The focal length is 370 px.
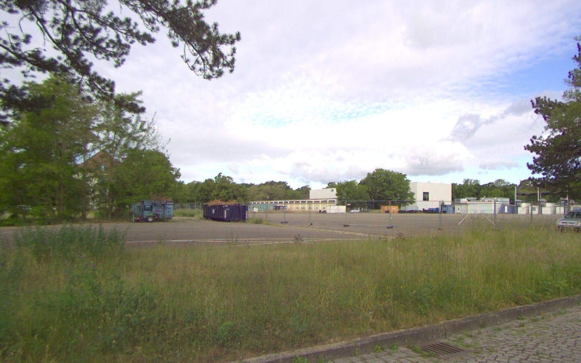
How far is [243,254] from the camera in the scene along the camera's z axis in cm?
835

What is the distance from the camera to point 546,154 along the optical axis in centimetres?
2879

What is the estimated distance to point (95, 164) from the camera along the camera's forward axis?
87.5 ft

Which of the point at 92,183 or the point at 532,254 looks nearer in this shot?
the point at 532,254

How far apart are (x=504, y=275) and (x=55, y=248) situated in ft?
26.8

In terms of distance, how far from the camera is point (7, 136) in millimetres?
23097

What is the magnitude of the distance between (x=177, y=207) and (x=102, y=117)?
37939 mm

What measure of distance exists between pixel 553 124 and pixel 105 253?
2732 cm

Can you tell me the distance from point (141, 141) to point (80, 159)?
4.57 meters

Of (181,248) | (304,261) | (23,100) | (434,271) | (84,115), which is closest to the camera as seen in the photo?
(434,271)

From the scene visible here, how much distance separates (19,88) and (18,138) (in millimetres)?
15820

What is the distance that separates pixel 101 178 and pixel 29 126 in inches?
231

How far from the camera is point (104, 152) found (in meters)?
29.0

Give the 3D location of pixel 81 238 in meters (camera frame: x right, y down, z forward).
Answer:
(-4.07, 1.08, 7.24)

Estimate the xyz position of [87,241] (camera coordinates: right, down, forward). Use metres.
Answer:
(-3.85, 1.09, 7.05)

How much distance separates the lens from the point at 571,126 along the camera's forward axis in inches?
981

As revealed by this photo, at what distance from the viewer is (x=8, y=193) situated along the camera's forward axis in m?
23.9

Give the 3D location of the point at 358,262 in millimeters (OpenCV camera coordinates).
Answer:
(1459, 1663, 7871)

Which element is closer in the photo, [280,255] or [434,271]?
[434,271]

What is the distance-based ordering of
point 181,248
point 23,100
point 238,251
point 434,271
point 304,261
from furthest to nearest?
point 23,100 > point 181,248 > point 238,251 > point 304,261 > point 434,271

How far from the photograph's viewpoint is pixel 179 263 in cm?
744

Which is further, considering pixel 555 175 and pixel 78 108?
pixel 555 175

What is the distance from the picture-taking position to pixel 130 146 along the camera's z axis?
28.5 m
